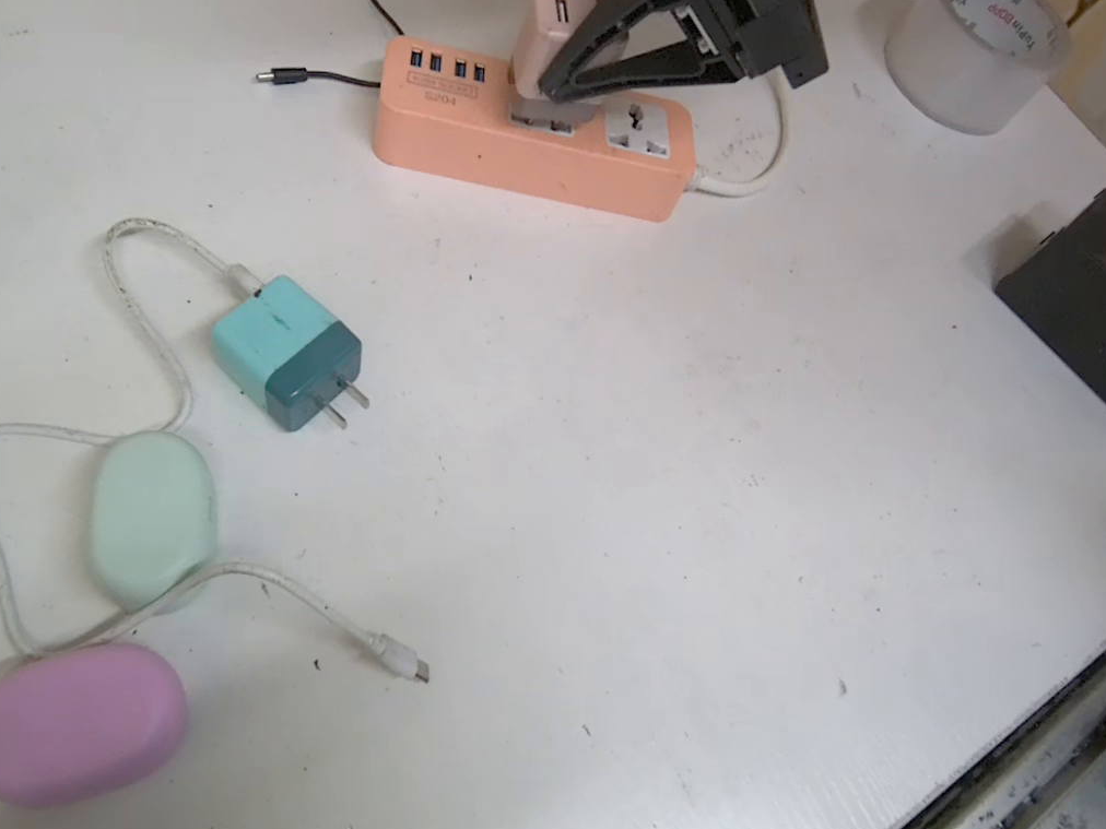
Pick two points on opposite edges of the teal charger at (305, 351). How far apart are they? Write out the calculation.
True size ~ 4.4 cm
Edges: (255, 402), (338, 319)
Size in pixels = sqrt((338 - 255)**2 + (402 - 319)**2) = 117 px
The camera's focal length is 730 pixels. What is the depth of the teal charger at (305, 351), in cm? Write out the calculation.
Distance from the camera = focal length * true size / size in pixels = 730 * 4.4 / 117 = 27.5 cm
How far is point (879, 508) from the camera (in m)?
0.337
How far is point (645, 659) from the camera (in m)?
0.285
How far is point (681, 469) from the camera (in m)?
0.323
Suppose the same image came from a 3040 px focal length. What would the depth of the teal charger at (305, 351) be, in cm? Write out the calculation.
Distance from the camera = focal length * true size / size in pixels = 3040 * 4.4 / 117 = 114.3 cm
